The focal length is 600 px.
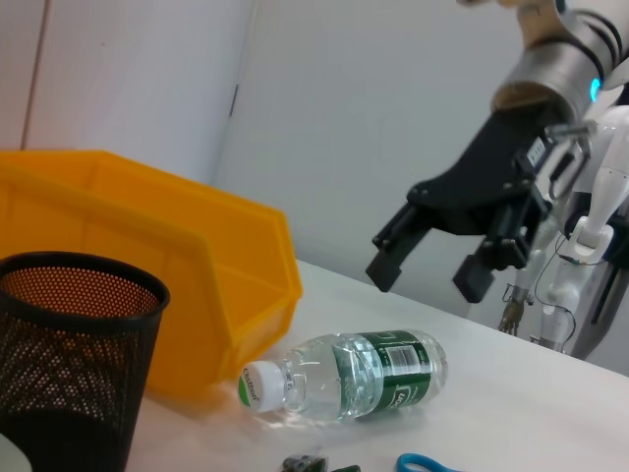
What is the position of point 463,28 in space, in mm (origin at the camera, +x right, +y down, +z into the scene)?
(198, -268, 769)

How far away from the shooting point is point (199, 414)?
401 mm

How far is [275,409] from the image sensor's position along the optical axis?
0.40 meters

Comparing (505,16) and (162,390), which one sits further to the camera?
(505,16)

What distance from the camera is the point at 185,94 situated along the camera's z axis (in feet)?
2.37

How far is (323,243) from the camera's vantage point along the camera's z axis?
86.9 cm

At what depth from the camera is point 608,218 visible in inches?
68.57

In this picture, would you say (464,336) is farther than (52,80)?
Yes

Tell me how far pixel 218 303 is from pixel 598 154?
177.8 centimetres

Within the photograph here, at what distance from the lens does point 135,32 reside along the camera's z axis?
576 mm

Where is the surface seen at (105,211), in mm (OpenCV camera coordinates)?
(-130, -17, 387)

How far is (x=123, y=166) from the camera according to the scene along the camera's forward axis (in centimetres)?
53.4

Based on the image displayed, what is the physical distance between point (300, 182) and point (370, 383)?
1.578 ft

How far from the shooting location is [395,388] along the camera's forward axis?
440mm

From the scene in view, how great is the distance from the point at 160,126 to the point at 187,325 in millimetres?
373

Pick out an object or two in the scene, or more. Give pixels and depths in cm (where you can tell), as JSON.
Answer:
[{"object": "bottle", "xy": [354, 374], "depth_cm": 41.9}, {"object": "blue scissors", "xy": [423, 462]}, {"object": "black mesh pen holder", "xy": [69, 355]}, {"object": "orange bin", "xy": [168, 266], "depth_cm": 37.6}]

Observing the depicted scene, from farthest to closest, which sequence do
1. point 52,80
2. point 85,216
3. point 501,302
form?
point 501,302, point 52,80, point 85,216

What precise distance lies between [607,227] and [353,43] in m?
1.25
